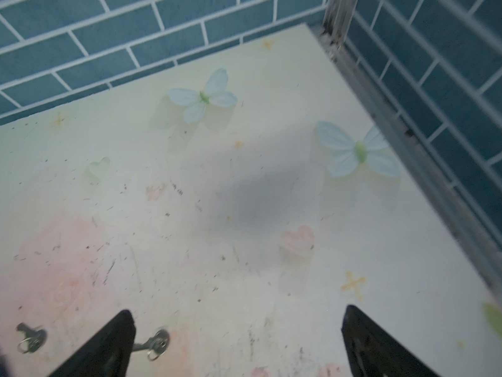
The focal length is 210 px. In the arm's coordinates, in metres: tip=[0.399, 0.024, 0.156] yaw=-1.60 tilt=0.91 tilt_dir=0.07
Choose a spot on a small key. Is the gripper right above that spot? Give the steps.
Small key: pixel (36, 336)
Spot straight below the gripper: (250, 310)
Error right in the image ≈ -0.242 m
Error up in the image ≈ -0.025 m
Image right, in the arm's axes = (cos(yaw), sin(yaw)) = (cos(-1.60), sin(-1.60)) = (-0.029, -1.000)
Image up, in the arm's axes = (-sin(yaw), cos(yaw)) = (1.000, -0.029)
Move = error right * image right + error up * image up = -0.242 * (-0.029, -1.000) + (-0.025) * (1.000, -0.029) = (-0.018, 0.243) m
New position = tip + move = (0.399, 0.024) + (-0.018, 0.243) = (0.381, 0.267) m
Length of the move = sqrt((-0.018)^2 + 0.243^2) = 0.244 m
Lined up (within 0.02 m)? 0.244 >= 0.02, so no
